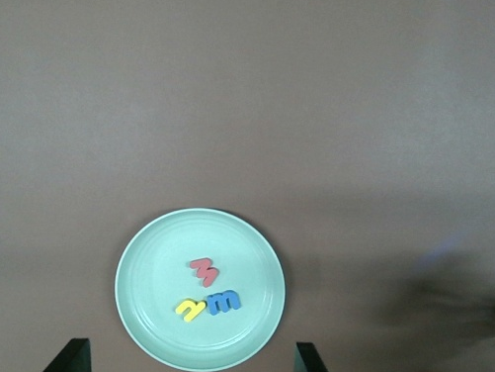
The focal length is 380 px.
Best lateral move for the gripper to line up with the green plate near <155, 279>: left.
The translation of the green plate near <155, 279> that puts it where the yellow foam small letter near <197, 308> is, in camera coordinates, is 5.1 centimeters to the right, 3.4 centimeters down and 0.3 centimeters back.
